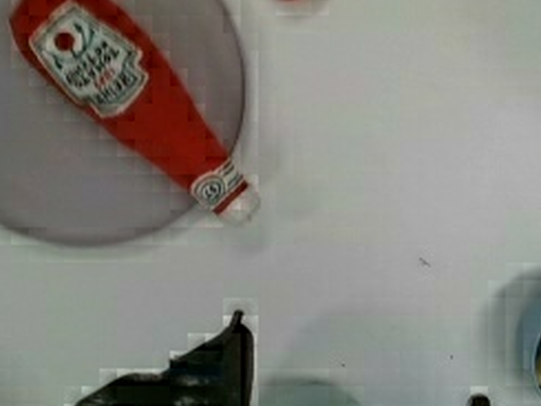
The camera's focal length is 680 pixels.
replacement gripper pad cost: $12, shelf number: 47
<question>Does the ketchup near x=131, y=89 fall at a range of less than 20 centimetres from the camera?</question>
<answer>no</answer>
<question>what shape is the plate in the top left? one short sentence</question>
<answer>The plate looks round.</answer>
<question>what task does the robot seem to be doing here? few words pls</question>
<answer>Probably moving a bottle on or off a plate</answer>
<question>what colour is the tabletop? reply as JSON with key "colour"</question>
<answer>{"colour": "white"}</answer>
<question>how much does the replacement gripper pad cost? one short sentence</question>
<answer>The replacement gripper pad costs $12.</answer>
